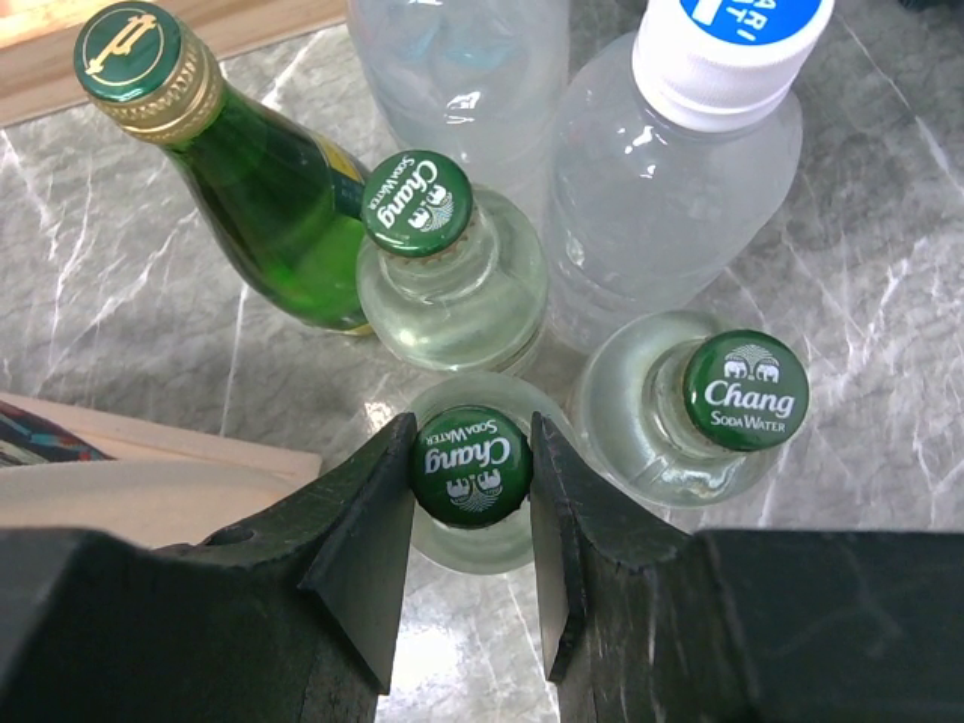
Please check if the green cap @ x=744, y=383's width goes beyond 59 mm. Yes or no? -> No.
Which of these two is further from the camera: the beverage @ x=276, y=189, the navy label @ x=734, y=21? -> Looking at the beverage @ x=276, y=189 and the navy label @ x=734, y=21, the one further back is the beverage.
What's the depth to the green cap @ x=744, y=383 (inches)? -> From where the picture was taken, the green cap @ x=744, y=383 is about 5.0 in away.
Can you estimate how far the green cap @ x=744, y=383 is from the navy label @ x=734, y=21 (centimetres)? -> The green cap @ x=744, y=383 lies at a distance from the navy label @ x=734, y=21 of about 6.9 cm.
